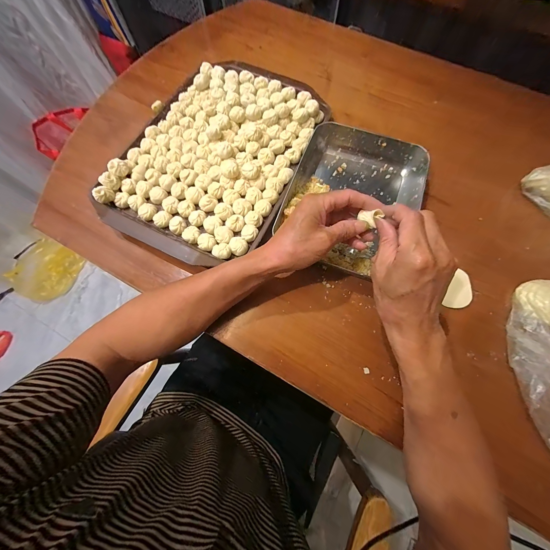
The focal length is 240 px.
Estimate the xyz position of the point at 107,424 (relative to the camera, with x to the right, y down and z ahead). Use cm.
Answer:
(-31.9, 28.6, 45.5)

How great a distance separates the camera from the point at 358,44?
1.835 feet

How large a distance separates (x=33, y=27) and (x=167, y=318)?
149.4cm

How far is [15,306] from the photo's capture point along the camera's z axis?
1.24m

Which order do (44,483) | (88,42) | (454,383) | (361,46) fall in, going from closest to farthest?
(44,483), (454,383), (361,46), (88,42)

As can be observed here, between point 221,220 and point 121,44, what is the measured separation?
140.5cm

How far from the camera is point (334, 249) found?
0.37m

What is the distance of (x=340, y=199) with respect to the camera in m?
0.28

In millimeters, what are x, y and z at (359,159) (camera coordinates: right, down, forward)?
(157, -214, 444)

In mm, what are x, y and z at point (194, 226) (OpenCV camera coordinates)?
(-128, -76, 378)

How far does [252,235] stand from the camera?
1.215 feet

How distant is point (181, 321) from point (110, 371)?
103 millimetres

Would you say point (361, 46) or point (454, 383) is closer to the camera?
point (454, 383)

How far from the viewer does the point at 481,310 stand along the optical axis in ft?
1.15

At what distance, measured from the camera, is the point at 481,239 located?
446mm

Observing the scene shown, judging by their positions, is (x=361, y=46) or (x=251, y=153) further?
(x=361, y=46)

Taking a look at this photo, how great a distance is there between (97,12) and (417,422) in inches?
69.32

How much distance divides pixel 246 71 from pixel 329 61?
0.688 ft

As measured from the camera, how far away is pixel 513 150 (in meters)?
0.46

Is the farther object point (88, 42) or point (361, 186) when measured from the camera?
point (88, 42)

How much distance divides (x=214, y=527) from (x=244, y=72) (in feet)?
2.22

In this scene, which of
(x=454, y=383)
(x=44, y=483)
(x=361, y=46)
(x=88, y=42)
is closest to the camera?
(x=44, y=483)

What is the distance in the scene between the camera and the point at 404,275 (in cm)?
23.0
